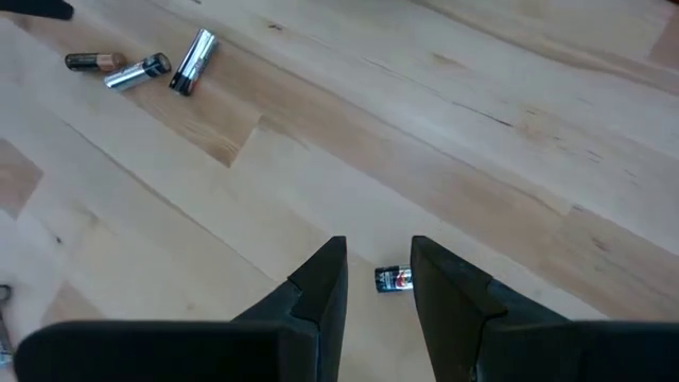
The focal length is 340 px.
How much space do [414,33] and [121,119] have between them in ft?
0.748

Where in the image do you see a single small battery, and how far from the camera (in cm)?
(393, 278), 19.1 cm

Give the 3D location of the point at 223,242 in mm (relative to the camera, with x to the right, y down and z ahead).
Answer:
(-80, 32, 231)

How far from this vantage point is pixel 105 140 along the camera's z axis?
0.269 m

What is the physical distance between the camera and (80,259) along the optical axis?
0.258m

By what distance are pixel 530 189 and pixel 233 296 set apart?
191mm

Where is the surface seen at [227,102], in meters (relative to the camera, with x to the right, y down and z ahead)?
(-0.083, -0.066, 0.247)

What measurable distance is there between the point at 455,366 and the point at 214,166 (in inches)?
8.32

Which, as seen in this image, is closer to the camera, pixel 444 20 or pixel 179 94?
pixel 444 20

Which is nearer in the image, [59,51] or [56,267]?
[56,267]

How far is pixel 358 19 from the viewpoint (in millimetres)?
232

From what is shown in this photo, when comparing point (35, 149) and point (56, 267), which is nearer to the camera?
point (56, 267)

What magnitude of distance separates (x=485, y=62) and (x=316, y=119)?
4.30 inches

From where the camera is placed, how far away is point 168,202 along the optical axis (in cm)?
24.6

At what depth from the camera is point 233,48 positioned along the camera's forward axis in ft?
0.829

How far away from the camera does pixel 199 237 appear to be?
0.775 feet

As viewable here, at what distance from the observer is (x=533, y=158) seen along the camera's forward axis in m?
0.193

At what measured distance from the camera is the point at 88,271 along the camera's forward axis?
0.254m
